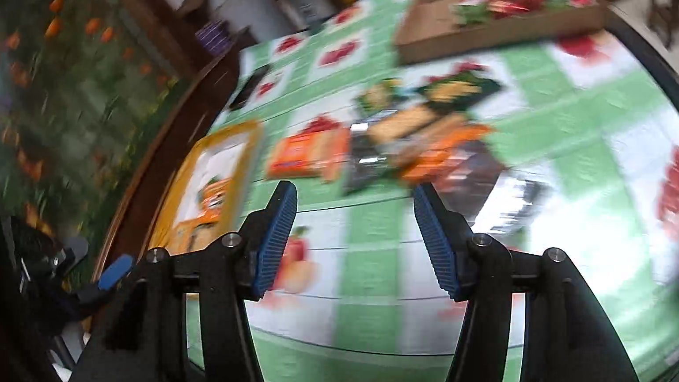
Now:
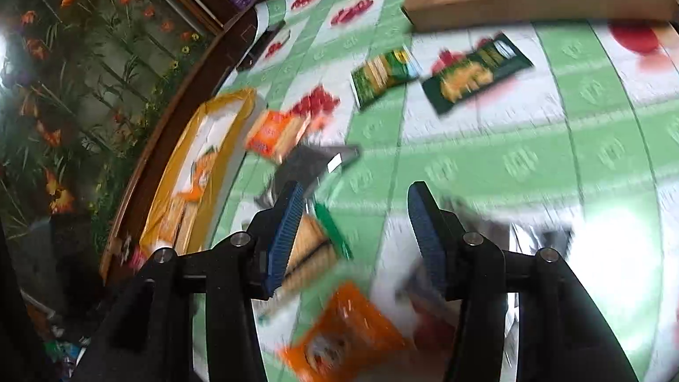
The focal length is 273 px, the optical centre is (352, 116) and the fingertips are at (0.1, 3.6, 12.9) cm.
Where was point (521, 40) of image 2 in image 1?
[490, 60]
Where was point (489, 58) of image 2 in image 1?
[465, 76]
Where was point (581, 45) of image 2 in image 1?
[535, 57]
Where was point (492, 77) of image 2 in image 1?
[469, 89]
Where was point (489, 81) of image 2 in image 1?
[468, 92]
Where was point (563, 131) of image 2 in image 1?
[528, 116]
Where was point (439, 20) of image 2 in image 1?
[423, 52]
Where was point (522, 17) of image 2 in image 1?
[488, 43]
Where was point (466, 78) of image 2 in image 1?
[450, 92]
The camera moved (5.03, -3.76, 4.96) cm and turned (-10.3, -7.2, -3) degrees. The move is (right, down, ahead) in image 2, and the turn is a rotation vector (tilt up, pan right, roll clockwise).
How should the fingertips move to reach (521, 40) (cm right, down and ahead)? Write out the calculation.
In image 1: (490, 60)
Lens distortion: too large to triangulate
Depth ≈ 20.8 cm
Right of the camera ≈ 15.5 cm
Down from the camera ≈ -7.0 cm
From the fingertips = (right, down, depth) − fingertips = (15.5, -7.0, 20.8) − (0.1, 3.6, 12.9) = (15.4, -10.6, 7.9) cm
Between the fingers? no
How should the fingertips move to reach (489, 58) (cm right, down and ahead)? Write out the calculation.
In image 1: (465, 76)
Lens distortion: too large to triangulate
Depth ≈ 20.7 cm
Right of the camera ≈ 11.6 cm
Down from the camera ≈ -5.0 cm
From the fingertips = (right, down, depth) − fingertips = (11.6, -5.0, 20.7) − (0.1, 3.6, 12.9) = (11.5, -8.6, 7.8) cm
Between the fingers? no
